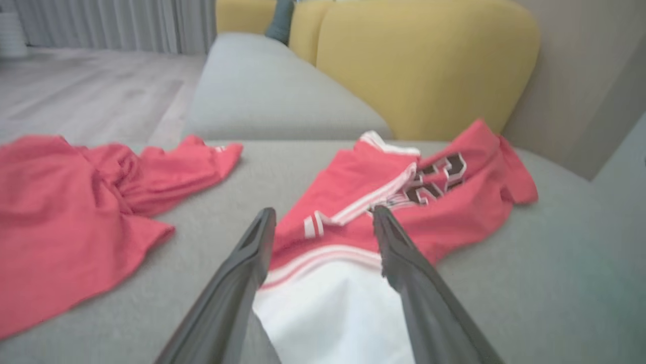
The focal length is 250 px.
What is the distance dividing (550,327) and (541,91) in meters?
0.726

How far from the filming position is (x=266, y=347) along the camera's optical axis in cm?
16.2

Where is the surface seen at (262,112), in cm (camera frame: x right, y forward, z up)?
(-14.7, 59.6, 19.5)

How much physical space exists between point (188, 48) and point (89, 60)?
1.090 metres

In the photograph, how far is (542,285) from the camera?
0.768ft

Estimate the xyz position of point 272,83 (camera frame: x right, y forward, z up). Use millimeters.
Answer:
(-155, 749, 335)

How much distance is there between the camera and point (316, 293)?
0.562ft

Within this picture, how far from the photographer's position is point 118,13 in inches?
102.86

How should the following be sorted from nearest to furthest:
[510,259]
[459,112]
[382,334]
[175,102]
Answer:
[382,334]
[510,259]
[459,112]
[175,102]

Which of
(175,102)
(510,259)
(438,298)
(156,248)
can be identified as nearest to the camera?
(438,298)

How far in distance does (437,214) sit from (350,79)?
37.29 inches

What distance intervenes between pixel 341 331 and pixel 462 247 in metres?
0.168

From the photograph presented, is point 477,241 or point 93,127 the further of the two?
point 93,127

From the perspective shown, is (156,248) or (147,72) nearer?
(156,248)

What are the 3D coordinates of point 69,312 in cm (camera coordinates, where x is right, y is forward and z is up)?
(-17.3, 15.7, -8.1)

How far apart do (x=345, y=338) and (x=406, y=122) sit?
2.217 ft

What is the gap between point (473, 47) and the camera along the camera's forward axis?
55.5 cm

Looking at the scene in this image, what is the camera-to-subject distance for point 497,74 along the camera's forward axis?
1.982 ft

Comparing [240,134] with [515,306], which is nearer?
[515,306]

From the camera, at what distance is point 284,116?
1.992 ft

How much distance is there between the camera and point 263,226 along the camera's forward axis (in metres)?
0.090

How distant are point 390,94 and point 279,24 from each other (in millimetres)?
1813

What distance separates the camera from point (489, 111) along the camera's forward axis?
0.668m
